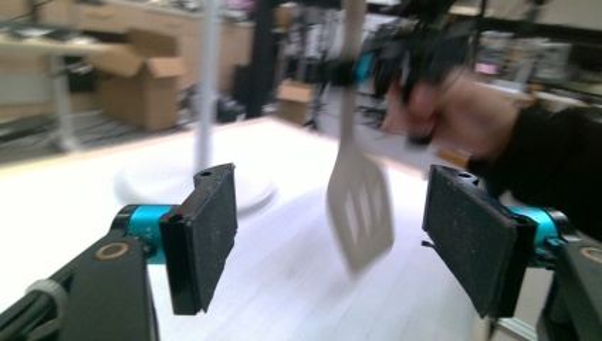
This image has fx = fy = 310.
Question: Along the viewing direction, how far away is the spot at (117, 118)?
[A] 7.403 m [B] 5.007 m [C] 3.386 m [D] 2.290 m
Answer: [D] 2.290 m

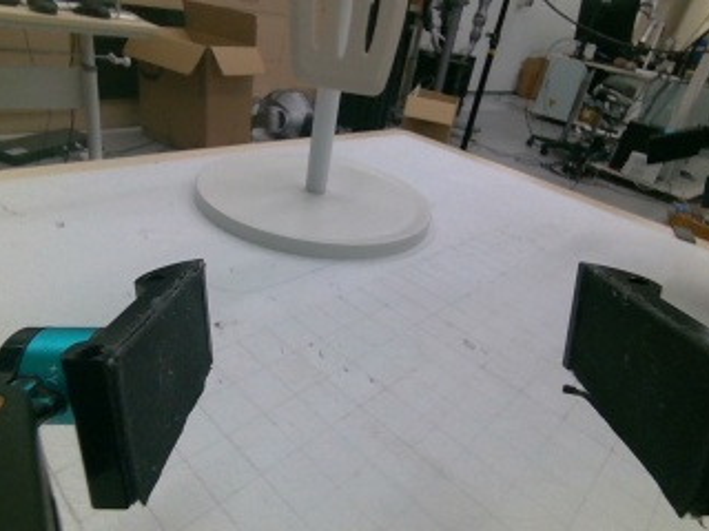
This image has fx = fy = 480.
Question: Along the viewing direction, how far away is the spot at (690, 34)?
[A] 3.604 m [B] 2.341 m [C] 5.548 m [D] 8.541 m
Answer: [A] 3.604 m

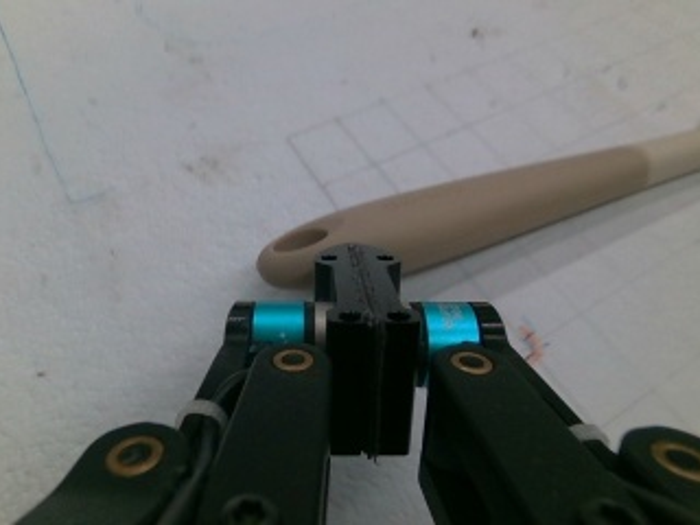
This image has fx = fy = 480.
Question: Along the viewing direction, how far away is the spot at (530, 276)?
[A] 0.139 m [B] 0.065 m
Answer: [A] 0.139 m

